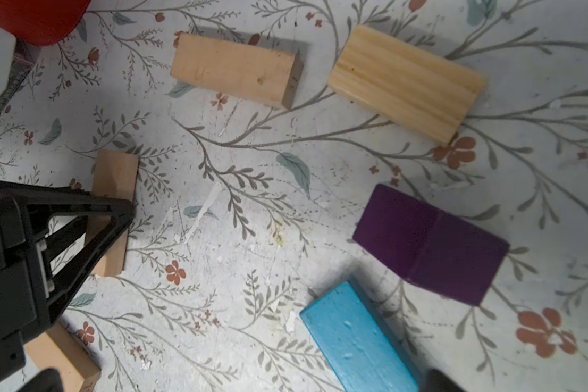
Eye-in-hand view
So, the purple block at pixel 428,244 or the smooth brick at pixel 234,68, which would you say is farther from the gripper's fingertips?
Answer: The smooth brick.
So in this frame, is the grainy brick at pixel 404,84 off to the left or the right of the gripper?
Answer: Right.
If the robot picked up the purple block at pixel 428,244 and carried it over to the grainy brick at pixel 404,84, would it move up or down in the image?
Answer: Up.
